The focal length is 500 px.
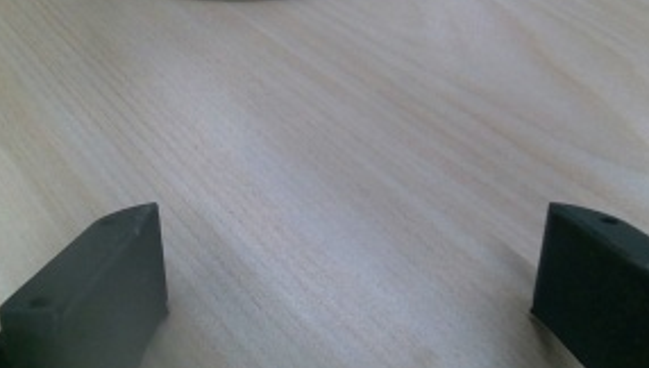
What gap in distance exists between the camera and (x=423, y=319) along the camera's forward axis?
0.102 m

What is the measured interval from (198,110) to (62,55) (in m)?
0.046

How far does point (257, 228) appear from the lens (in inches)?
4.40

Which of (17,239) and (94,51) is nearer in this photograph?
(17,239)

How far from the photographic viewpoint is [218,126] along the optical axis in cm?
12.6

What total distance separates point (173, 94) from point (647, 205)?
0.395 ft

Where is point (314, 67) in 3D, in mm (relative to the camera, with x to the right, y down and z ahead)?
(-3, -32, 137)

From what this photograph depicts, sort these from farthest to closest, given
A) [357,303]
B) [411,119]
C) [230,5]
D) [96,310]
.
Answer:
[230,5], [411,119], [357,303], [96,310]

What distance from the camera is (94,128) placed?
0.125 meters

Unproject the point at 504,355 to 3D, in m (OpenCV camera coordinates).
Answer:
(0.036, 0.034, 0.099)

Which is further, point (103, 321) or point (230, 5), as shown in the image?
point (230, 5)

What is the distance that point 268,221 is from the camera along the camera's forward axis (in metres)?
0.113

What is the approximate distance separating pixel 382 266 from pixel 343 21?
0.253ft

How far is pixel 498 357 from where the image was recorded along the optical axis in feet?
0.323

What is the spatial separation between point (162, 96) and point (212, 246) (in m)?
0.047

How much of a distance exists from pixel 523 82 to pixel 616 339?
3.24 inches

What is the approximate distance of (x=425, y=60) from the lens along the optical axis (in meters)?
0.140

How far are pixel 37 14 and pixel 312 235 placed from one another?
0.110 metres

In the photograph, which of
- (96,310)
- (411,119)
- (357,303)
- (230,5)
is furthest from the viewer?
(230,5)

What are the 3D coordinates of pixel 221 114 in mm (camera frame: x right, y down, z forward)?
(-27, -18, 128)

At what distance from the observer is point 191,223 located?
0.367 feet

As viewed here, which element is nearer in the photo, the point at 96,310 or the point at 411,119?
the point at 96,310

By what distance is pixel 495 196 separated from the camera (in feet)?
0.385
